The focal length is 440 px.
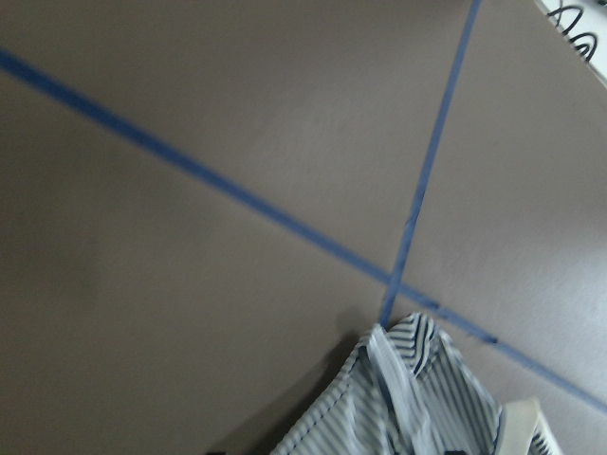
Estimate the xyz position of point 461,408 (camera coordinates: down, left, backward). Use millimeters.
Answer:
(138, -122, -341)

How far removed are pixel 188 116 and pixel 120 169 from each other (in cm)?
5.1

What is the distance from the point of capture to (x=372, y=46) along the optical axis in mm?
340

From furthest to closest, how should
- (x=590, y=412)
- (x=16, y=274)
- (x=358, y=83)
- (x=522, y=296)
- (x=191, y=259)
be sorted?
(x=590, y=412) → (x=522, y=296) → (x=358, y=83) → (x=191, y=259) → (x=16, y=274)

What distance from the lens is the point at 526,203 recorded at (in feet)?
1.380

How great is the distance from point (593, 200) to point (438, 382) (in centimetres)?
28.9

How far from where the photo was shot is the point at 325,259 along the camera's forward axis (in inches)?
11.85

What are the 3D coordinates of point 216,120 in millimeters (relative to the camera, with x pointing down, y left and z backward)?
(-67, 54, -271)

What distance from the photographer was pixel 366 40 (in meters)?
0.338

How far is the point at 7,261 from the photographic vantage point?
0.210 m

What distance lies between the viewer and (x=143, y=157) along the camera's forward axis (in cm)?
24.7

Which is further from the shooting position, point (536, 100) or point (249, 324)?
point (536, 100)

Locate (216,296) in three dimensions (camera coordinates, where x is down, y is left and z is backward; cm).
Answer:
(3.9, 5.1, -25.9)

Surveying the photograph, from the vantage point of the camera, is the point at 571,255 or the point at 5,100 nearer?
the point at 5,100

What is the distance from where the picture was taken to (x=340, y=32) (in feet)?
1.069

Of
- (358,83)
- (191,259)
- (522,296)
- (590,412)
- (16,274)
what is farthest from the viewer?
(590,412)

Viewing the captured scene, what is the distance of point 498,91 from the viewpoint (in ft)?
1.339

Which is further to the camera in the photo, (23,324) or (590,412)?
(590,412)

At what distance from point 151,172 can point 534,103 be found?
372 millimetres

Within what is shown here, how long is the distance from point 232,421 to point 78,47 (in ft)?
0.732

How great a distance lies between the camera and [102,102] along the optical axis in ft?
0.783

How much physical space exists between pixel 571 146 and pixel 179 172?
408mm

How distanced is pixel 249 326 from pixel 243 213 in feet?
0.226
